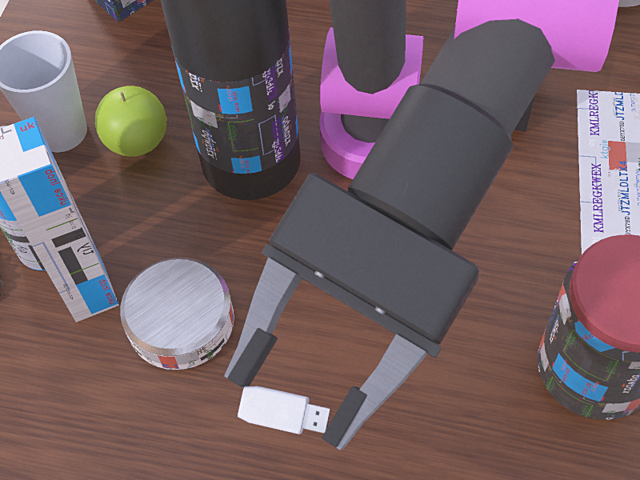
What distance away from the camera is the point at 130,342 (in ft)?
2.447

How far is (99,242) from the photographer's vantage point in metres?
0.808

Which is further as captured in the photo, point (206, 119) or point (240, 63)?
point (206, 119)

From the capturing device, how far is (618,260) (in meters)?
0.632

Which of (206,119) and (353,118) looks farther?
(353,118)

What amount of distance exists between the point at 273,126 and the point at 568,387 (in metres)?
0.297

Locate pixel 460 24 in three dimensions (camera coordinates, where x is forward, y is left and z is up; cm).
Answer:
(46.6, -6.8, 10.5)

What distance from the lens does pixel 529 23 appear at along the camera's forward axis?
0.459 m

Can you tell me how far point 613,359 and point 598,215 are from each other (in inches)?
8.33

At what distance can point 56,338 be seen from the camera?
763 millimetres

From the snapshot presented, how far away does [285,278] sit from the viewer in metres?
0.472

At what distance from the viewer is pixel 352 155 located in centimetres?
80.3

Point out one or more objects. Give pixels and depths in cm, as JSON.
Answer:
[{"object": "can", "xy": [178, 313], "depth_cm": 73.1}, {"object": "cup", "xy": [48, 101], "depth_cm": 78.9}]

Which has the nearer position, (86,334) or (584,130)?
(86,334)

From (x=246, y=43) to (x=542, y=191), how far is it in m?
0.301

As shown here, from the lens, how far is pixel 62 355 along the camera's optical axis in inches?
29.73

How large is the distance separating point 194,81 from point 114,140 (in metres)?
0.143

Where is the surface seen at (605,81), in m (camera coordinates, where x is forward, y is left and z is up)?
(0.877, -0.261, 0.145)
